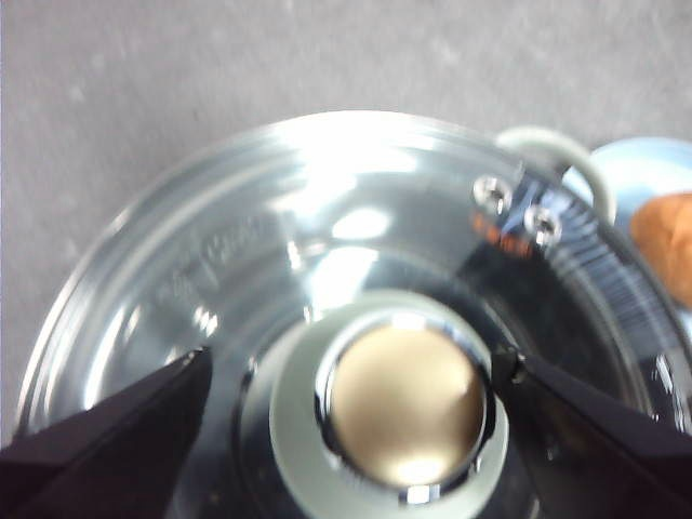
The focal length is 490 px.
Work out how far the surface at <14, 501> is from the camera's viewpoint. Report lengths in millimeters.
67 mm.

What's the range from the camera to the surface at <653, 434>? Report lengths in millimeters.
84 mm.

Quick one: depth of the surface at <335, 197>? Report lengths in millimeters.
226 mm.

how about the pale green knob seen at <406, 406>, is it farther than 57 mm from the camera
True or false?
True.

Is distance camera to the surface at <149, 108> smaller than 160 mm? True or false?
False.

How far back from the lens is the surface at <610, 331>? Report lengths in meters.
0.210 m.

